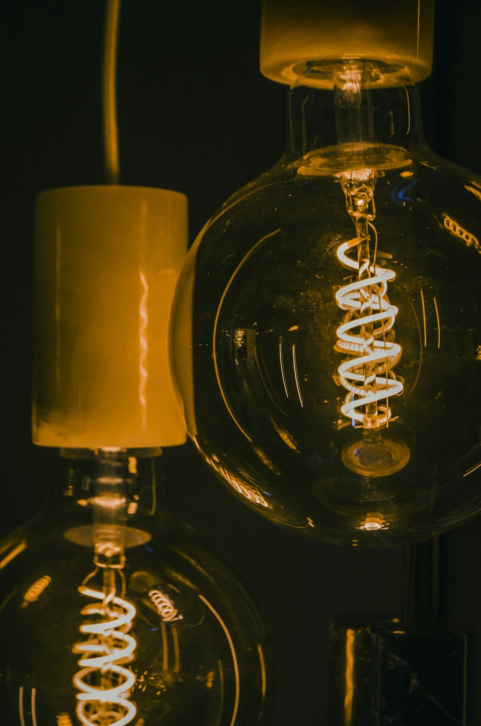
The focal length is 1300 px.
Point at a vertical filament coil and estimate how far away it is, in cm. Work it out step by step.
Location: (363, 345)
Edge pixels: (369, 223), (372, 426)
Apparent span = √((372 - 369)² + (426 - 223)²) = 203 px
True span ≈ 6.1 cm
Distance = focal length · true span / apparent span = 1300 · 6.1 / 203 = 39.1 cm
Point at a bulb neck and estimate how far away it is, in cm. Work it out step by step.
Location: (352, 125)
Edge pixels: (287, 131), (421, 119)
Apparent span = √((421 - 287)² + (131 - 119)²) = 135 px
True span ≈ 4.4 cm
Distance = focal length · true span / apparent span = 1300 · 4.4 / 135 = 42.4 cm
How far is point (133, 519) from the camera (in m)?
0.48
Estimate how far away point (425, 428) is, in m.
0.39
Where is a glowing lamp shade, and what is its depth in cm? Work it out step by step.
Location: (105, 316)
Edge pixels: (100, 446), (111, 185)
Apparent span = √((111 - 100)² + (446 - 185)²) = 261 px
True span ≈ 9.6 cm
Distance = focal length · true span / apparent span = 1300 · 9.6 / 261 = 47.8 cm
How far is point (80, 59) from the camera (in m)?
0.64
